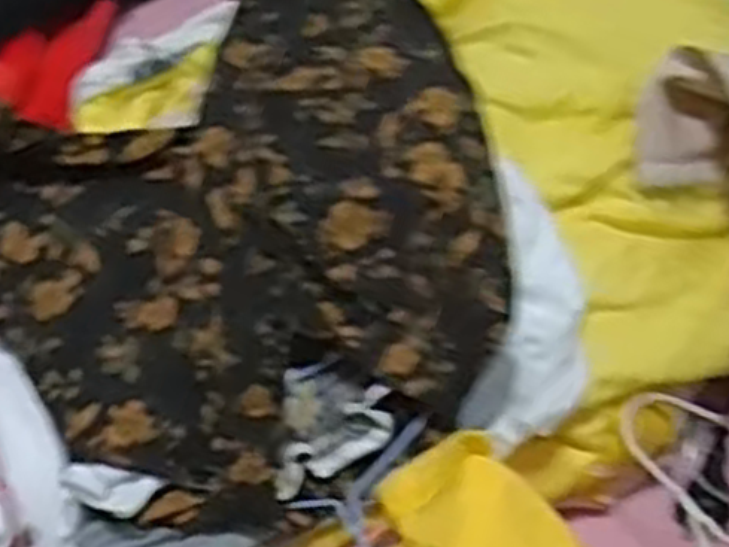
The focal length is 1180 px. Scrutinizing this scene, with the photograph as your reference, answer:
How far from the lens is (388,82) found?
80.9cm

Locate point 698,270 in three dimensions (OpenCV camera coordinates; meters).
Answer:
(0.205, 0.000, 0.770)

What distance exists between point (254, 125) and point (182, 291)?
12.3 centimetres

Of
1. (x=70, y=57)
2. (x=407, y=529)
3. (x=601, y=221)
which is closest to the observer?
(x=407, y=529)

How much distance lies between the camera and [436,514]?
0.634 metres

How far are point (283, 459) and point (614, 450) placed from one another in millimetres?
199

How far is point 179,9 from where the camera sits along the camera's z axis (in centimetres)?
97.2

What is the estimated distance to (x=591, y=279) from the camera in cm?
74.2

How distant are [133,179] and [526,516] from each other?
34.2cm

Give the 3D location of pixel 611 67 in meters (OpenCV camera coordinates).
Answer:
(0.160, -0.134, 0.816)

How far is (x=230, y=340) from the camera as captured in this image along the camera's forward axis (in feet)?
2.348

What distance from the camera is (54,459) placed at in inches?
27.53

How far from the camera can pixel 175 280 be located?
74.1 cm

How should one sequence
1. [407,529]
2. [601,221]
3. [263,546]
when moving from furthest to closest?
1. [601,221]
2. [263,546]
3. [407,529]

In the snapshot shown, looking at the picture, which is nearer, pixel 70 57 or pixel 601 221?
pixel 601 221

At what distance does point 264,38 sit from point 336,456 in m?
0.331

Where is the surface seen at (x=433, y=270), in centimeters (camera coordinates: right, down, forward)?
(3.9, -0.1, 71.1)

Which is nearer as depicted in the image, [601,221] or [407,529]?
[407,529]

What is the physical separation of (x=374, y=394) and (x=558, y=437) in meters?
0.122

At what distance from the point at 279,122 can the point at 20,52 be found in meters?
0.218

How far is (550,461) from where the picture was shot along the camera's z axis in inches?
28.54

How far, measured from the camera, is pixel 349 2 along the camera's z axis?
86.5 cm
